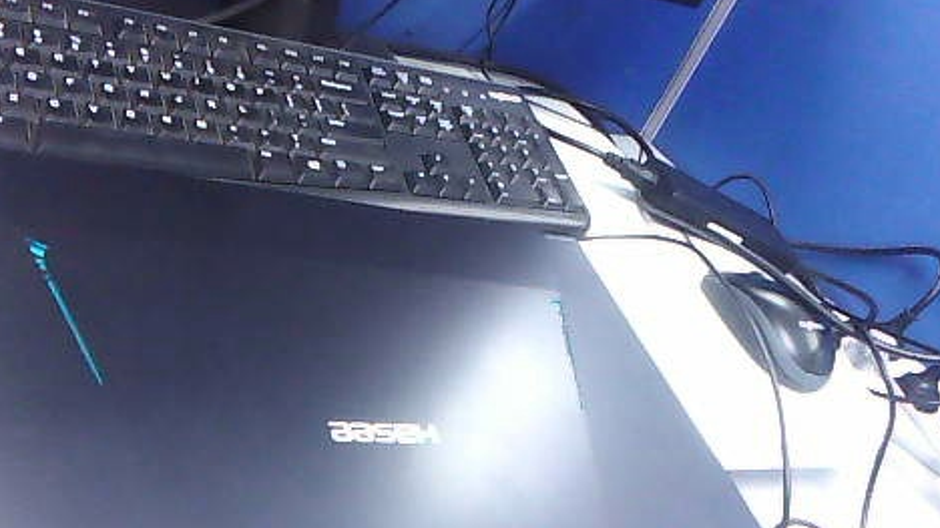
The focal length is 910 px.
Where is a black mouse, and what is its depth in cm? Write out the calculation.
Position in the image: (798, 338)
Edge pixels: (708, 276), (831, 372)
Apparent size = √((831 - 708)² + (372 - 276)²) = 156 px
Physical size ≈ 9.9 cm
Depth = focal length · physical size / apparent size = 910 · 9.9 / 156 = 57.8 cm
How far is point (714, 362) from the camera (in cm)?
56.0
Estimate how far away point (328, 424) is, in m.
0.36
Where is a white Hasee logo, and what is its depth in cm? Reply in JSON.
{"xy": [348, 432], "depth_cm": 35.7}
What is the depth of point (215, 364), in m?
0.36
